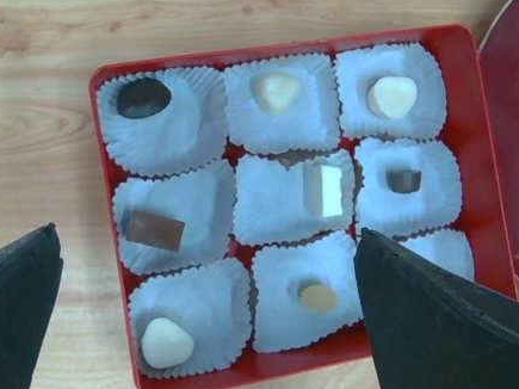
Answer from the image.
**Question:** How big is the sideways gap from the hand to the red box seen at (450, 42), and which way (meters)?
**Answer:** 0.165 meters to the right

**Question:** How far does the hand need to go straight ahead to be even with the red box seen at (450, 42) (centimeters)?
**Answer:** about 21.5 centimeters

